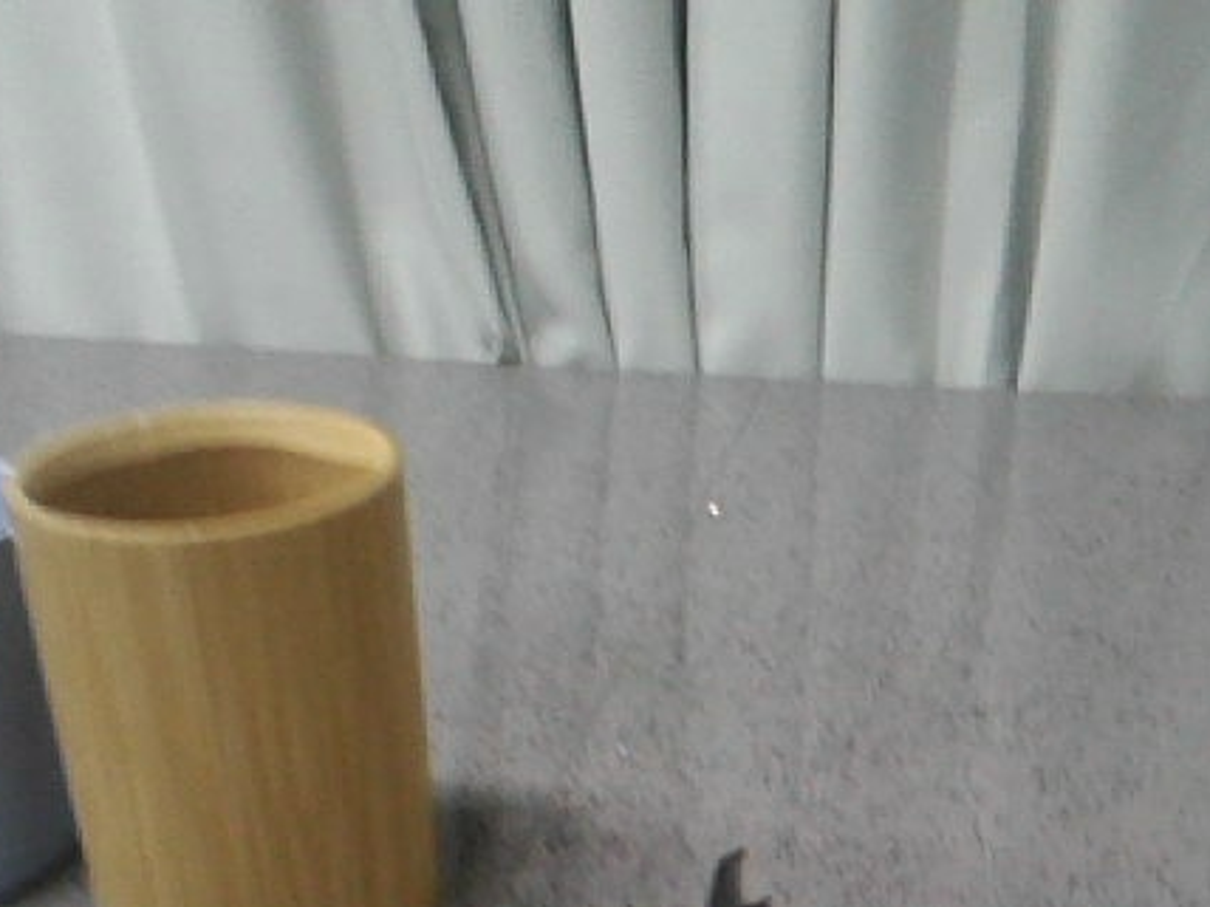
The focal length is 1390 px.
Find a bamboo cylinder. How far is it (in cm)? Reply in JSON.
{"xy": [213, 549], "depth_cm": 26.9}
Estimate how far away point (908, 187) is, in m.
0.73
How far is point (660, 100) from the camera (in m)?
0.74
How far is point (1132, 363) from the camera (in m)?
0.75
